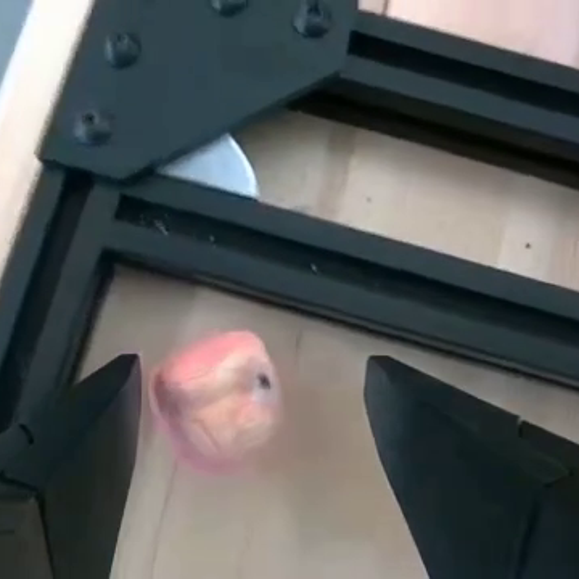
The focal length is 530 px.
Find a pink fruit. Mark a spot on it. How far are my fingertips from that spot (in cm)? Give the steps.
Where the fingertips would meet: pixel (268, 379), depth ≈ 10.9 cm
Pink fruit: pixel (216, 399), depth ≈ 11.3 cm
Ahead = object depth − fingertip depth = 11.3 − 10.9 = 0.4 cm
Right of the fingertips ≈ -1.1 cm
Down from the fingertips ≈ 0.5 cm
Straight-line distance = √(ahead² + right² + down²) = √(0.4² + (-1.1)² + 0.5²) = 1.3 cm
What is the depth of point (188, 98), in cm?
12.0
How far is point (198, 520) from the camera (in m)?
0.123
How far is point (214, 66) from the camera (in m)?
0.121
